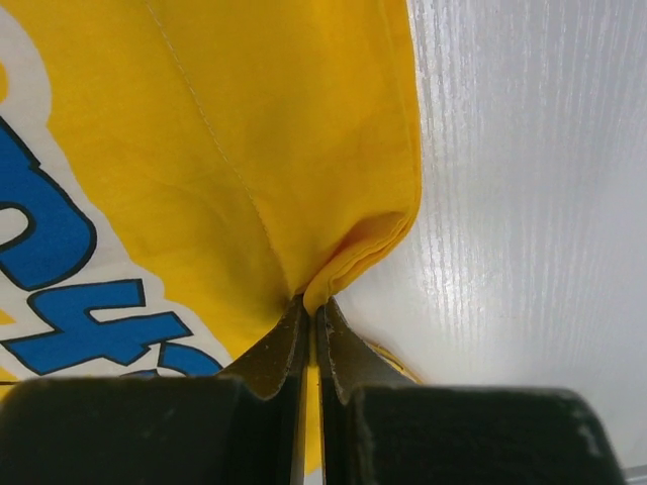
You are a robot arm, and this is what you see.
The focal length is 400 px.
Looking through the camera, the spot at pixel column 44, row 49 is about 0.09 m away.
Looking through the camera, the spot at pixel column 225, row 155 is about 0.11 m away.
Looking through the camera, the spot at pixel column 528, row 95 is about 0.10 m away.
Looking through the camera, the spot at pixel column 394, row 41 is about 0.09 m away.
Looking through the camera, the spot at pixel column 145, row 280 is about 0.13 m away.
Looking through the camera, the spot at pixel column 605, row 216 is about 0.14 m away.
